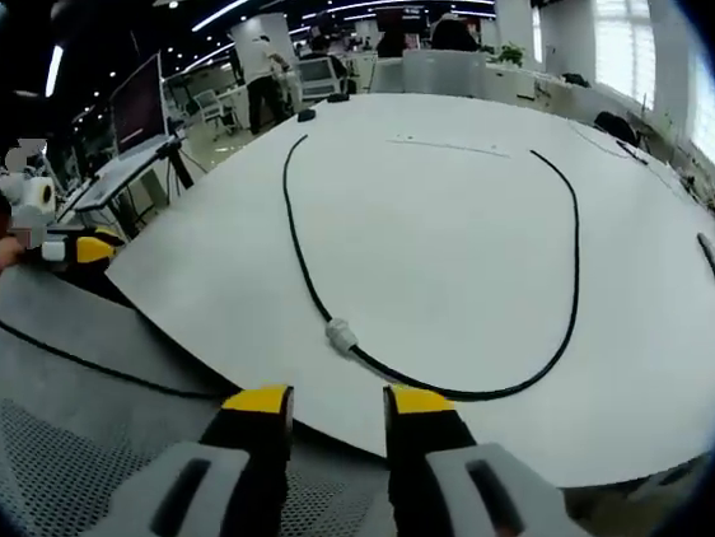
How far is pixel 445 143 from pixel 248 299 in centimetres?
44.5

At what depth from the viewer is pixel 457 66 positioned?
980 millimetres

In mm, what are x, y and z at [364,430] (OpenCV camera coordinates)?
(7, 129, 186)

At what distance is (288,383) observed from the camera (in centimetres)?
22.2

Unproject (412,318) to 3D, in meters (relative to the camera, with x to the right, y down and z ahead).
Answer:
(0.052, 0.047, 0.247)

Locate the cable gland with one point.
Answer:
(340, 334)

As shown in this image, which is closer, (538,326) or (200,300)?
(538,326)

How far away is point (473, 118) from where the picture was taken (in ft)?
1.776

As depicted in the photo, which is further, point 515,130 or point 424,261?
point 515,130

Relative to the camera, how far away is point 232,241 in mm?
367

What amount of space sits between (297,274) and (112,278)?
1.424 feet

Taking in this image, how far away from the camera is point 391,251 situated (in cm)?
30.5

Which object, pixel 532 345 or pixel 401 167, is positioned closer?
pixel 532 345

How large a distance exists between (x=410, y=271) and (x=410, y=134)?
368mm

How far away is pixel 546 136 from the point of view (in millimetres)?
464

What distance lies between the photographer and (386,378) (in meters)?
0.214

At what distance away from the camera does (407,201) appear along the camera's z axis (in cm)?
35.9

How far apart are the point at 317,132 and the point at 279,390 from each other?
62.0 cm

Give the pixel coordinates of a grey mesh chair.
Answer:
[64,472]
